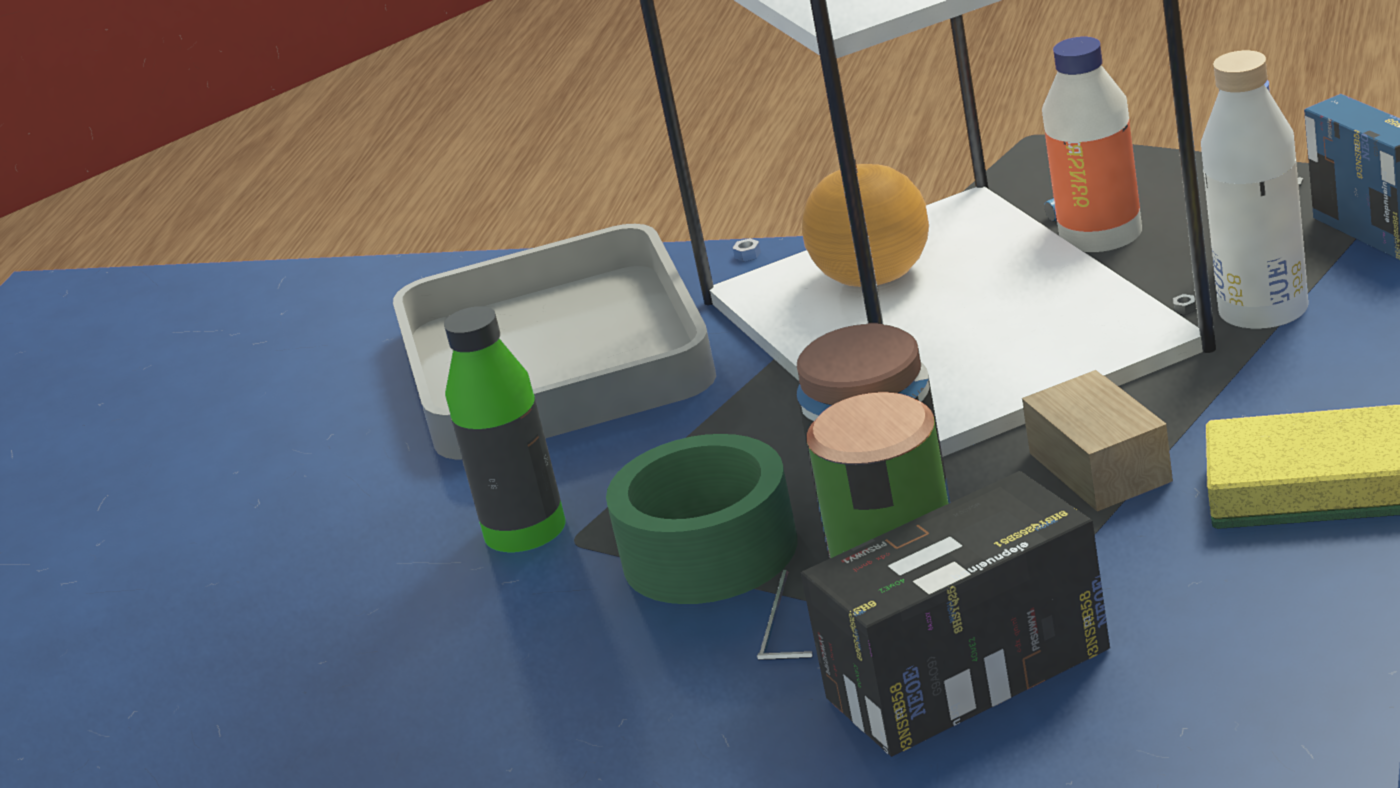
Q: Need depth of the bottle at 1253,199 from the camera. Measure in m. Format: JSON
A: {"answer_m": 1.57}
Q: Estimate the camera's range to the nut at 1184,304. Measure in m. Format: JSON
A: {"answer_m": 1.64}
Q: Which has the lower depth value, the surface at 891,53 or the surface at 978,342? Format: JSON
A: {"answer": "surface at 978,342"}
